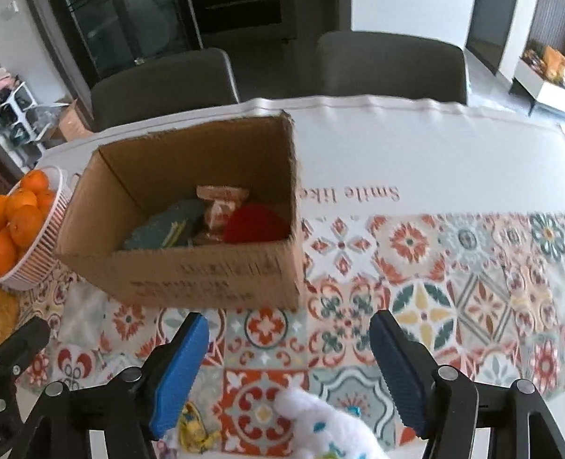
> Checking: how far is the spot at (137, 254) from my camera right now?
I'd estimate 19.9 centimeters.
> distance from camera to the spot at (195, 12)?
Roughly 236.6 centimeters from the viewpoint.
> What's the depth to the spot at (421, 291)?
I'd estimate 31.0 centimeters.
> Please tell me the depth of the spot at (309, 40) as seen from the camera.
Around 130.9 centimeters.
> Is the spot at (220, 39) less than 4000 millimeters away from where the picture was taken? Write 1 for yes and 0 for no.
1
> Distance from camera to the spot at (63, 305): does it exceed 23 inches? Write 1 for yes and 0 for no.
0
